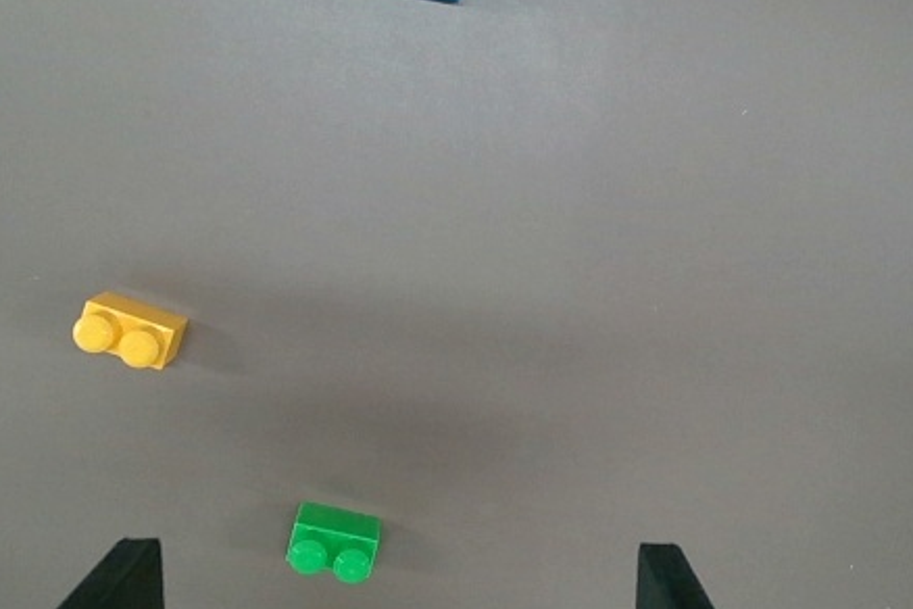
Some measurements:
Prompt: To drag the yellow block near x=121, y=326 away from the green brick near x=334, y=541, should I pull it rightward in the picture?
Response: no

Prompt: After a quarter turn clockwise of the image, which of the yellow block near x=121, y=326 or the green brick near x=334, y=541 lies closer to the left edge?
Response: the green brick

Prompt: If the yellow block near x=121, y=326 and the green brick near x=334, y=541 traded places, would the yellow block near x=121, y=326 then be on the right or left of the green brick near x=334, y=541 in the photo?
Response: right

